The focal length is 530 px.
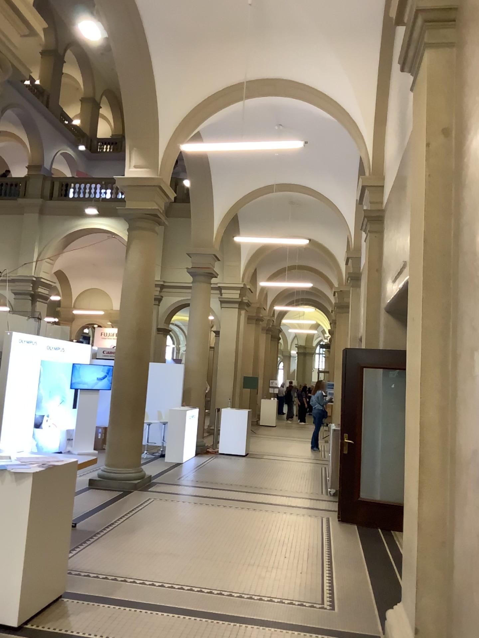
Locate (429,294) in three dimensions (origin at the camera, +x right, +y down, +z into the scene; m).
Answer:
(1.17, -0.14, 3.29)

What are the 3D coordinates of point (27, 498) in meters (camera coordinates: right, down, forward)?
(-1.40, 1.19, 3.49)

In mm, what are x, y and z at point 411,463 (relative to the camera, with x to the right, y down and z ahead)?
(1059, 907, 3283)

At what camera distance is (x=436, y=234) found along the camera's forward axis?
333 cm

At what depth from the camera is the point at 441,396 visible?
3.19m

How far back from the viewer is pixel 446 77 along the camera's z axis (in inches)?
133

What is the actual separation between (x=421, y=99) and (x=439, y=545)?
2730mm

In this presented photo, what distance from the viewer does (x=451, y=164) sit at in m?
3.35

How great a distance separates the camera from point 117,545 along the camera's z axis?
4.93 m

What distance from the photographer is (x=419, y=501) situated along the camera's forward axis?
10.4 ft

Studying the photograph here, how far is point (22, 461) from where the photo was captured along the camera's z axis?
375 cm

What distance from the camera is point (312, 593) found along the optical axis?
4.17m

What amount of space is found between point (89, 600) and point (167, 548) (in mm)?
1148

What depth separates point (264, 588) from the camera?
4234 millimetres
